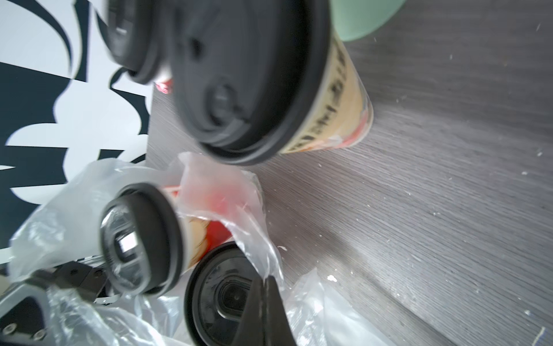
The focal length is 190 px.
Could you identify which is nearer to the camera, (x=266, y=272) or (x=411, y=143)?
(x=266, y=272)

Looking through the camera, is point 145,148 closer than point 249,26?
No

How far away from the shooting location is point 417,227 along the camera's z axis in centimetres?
18.6

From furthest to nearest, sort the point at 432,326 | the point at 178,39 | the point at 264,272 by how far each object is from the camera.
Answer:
the point at 432,326, the point at 264,272, the point at 178,39

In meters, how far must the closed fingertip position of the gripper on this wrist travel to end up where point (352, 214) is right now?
0.162

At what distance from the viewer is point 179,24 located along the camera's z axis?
0.088 metres

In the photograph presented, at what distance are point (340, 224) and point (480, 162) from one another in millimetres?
131

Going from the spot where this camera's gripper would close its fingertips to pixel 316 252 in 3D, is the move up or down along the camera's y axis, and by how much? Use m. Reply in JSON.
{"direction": "down", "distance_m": 0.045}

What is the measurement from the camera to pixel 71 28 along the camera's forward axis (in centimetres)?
43.2

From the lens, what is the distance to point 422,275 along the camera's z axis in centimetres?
18.5

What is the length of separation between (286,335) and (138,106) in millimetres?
700

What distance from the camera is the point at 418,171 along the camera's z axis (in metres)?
0.183

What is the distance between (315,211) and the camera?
0.826 ft

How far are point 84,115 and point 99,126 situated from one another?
3.9 centimetres

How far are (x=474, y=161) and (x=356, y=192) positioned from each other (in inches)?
3.80

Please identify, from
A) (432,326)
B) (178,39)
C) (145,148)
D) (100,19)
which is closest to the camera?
(178,39)

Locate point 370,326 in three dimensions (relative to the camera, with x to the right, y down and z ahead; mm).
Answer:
(117, 159, 216)

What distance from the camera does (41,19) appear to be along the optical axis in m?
0.400

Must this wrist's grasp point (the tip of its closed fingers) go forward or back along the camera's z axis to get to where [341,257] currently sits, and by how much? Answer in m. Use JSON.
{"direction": "forward", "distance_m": 0.138}

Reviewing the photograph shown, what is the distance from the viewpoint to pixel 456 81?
0.537 ft

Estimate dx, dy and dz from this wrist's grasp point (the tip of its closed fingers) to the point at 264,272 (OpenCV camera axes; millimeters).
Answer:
(-2, 21, 57)

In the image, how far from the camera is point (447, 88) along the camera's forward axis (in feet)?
0.549

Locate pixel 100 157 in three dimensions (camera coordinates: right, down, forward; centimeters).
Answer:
(-48.8, -4.6, 56.9)

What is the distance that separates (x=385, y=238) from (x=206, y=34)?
227 millimetres

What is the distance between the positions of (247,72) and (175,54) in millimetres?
49

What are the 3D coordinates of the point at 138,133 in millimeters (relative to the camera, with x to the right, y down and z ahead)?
(-407, -123, 617)

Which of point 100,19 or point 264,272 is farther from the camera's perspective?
point 100,19
